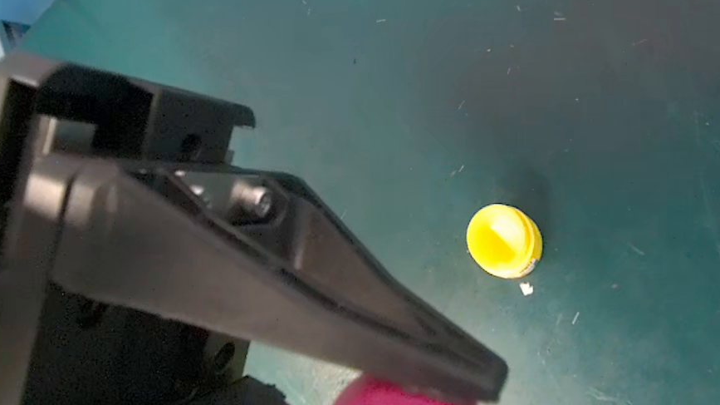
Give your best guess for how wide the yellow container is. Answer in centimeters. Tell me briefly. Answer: The yellow container: about 3.8 cm.
